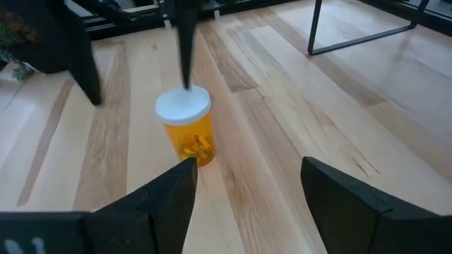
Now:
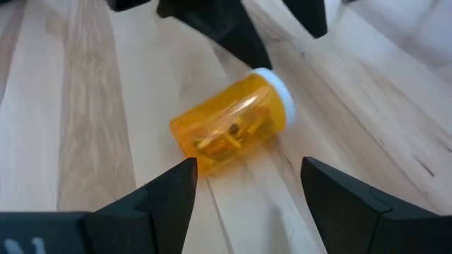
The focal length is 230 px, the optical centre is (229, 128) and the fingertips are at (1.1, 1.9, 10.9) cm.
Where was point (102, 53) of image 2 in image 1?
[121, 101]
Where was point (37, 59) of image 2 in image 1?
[78, 108]
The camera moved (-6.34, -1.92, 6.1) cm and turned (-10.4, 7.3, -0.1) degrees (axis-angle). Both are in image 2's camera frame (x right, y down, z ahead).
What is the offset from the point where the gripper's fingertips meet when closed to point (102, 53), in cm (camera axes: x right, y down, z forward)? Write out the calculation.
Match in image 1: (121, 101)
Lens distortion: small
Corrected for the turn = (121, 101) rotated by (10.4, -7.3, 0.1) degrees = (77, 53)
Disparity in x = 77 − 102 = -25 px
Pixels from centre = 77 − 229 = -152 px
Depth = (focal length × move right − pixels from centre × move ahead) ÷ disparity = (230 × (-6.34) − (-152) × 6.1) ÷ (-25) = (-1458.2 − (-927.2)) ÷ (-25) = -531 ÷ (-25) = 21.2 cm
Right of the camera ≈ -11.8 cm
Down from the camera ≈ -7.1 cm
From the fingertips = (right, down, depth) − fingertips = (-11.8, -7.1, 21.2) − (1.1, 1.9, 10.9) = (-12.9, -9.0, 10.3) cm
Between the fingers? no
